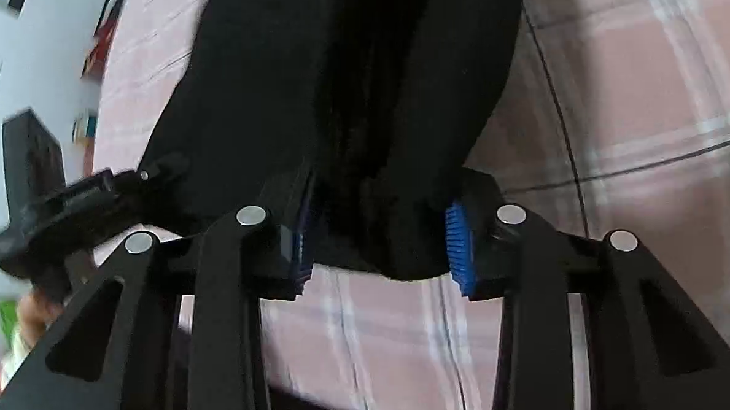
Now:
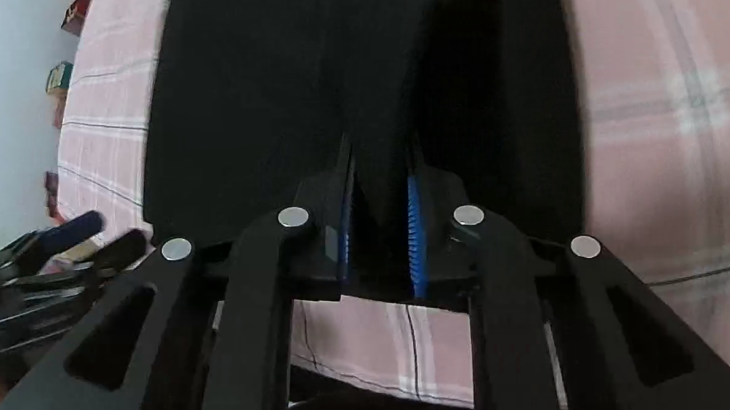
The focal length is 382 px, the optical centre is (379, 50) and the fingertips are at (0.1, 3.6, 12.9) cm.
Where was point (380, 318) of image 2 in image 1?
[421, 350]
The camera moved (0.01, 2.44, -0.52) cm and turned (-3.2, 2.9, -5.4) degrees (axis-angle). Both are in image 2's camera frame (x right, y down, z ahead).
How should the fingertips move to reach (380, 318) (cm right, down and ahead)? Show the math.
Same point in image 1: (421, 350)
Lens distortion: too large to triangulate
Depth by eye ~ 18.3 cm
Right of the camera ~ 0.0 cm
Down from the camera ~ 15.7 cm
From the fingertips = (right, down, depth) - fingertips = (0.0, 15.7, 18.3) - (0.1, 3.6, 12.9) = (-0.1, 12.1, 5.4) cm
Would closing now pinch that exact spot? no
